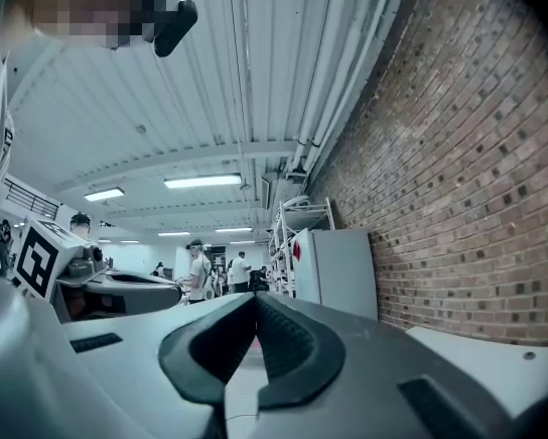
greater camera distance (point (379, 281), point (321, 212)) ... point (321, 212)
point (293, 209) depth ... 70 inches
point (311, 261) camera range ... 42 inches
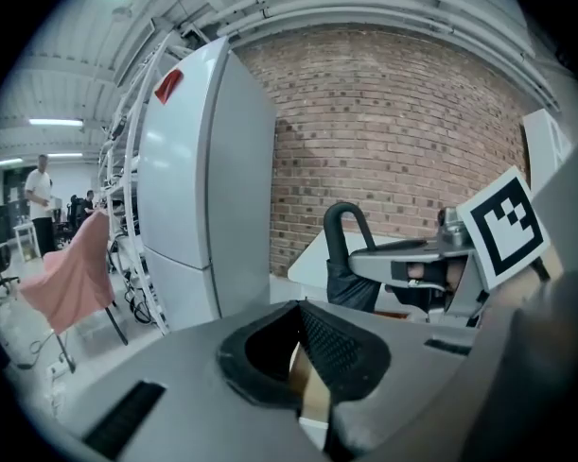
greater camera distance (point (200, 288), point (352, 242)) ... point (352, 242)
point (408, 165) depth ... 25 inches
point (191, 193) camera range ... 15 inches
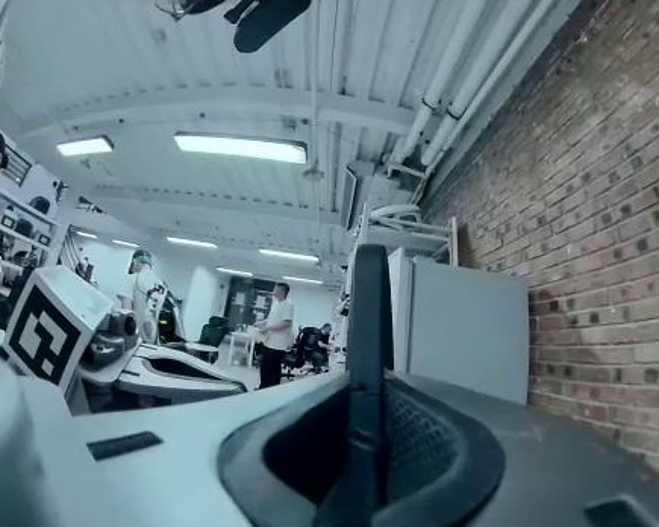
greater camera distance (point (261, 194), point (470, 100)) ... point (261, 194)
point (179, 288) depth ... 189 inches
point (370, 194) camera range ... 86 inches
